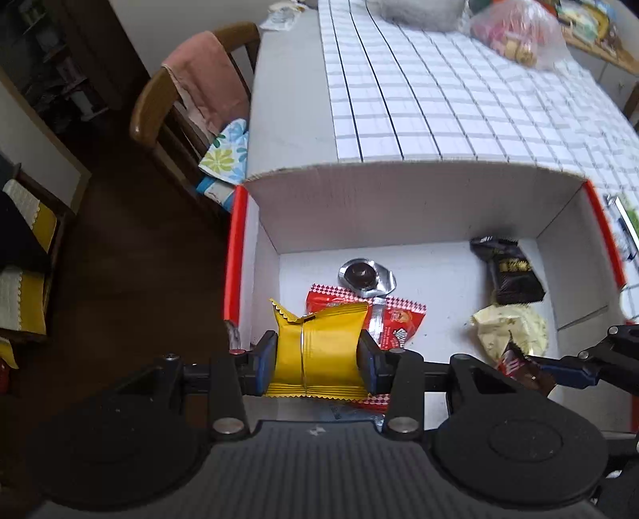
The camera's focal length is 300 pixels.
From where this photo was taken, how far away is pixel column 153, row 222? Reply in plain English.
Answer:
126.5 cm from the camera.
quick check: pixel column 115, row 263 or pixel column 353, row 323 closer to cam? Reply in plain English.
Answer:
It's pixel column 353, row 323.
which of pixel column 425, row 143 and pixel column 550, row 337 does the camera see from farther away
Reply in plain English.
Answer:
The farther one is pixel column 425, row 143.
